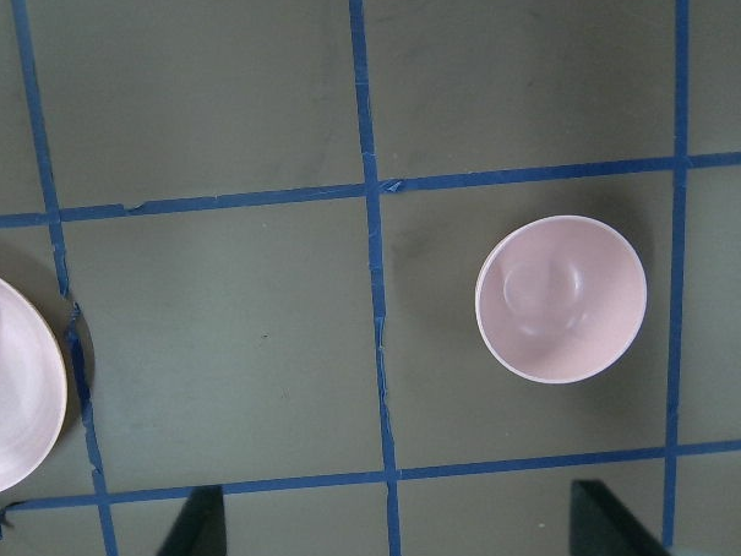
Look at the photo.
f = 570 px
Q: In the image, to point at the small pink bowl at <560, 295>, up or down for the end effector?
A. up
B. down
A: A. up
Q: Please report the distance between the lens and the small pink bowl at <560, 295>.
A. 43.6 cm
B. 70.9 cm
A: A. 43.6 cm
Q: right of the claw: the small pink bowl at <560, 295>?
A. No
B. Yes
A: B. Yes
